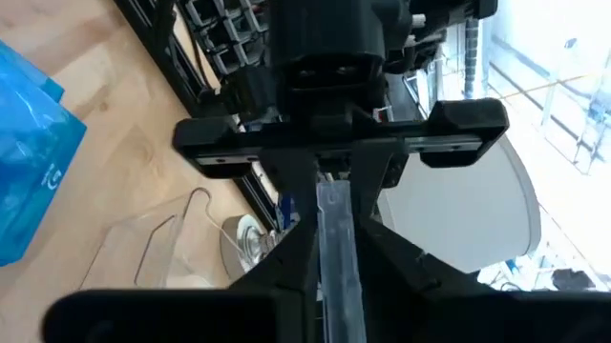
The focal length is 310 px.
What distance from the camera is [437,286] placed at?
59mm

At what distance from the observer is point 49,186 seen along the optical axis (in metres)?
0.241

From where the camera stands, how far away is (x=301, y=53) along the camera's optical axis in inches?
5.25

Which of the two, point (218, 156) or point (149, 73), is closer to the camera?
point (218, 156)

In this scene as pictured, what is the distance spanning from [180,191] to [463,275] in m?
0.460

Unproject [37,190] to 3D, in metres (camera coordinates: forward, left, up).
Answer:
(0.234, 0.206, -0.014)

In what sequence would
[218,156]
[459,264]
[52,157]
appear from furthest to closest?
[459,264] > [52,157] > [218,156]

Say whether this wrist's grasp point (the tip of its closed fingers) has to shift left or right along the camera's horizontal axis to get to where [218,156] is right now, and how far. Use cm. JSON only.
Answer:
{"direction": "left", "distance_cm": 6.5}

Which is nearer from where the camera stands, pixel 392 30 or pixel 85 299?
pixel 85 299

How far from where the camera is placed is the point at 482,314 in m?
0.042

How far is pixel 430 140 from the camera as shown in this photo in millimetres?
174

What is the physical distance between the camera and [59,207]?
0.928ft

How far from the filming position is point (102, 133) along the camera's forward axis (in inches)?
13.77

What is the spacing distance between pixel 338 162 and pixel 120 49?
1.277ft

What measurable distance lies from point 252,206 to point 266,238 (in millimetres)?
158

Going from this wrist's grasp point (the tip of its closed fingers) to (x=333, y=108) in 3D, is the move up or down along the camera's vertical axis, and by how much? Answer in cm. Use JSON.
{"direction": "up", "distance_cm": 5.4}

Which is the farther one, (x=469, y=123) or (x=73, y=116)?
(x=73, y=116)

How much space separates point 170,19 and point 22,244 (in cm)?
35.5

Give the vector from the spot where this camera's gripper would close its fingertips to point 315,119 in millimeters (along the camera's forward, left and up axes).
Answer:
(66, 6, 48)

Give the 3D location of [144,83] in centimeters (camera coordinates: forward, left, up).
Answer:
(44.3, 23.5, 12.7)

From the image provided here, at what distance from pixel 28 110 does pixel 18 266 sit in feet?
0.403

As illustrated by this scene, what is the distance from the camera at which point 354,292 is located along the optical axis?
0.272 ft

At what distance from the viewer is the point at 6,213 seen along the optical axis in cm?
21.2

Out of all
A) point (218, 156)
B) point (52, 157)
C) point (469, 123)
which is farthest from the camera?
point (52, 157)

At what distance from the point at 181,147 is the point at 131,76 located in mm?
318

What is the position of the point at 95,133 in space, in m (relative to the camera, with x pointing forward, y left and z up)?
(0.341, 0.235, 0.042)

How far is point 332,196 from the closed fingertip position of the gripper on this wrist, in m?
0.018
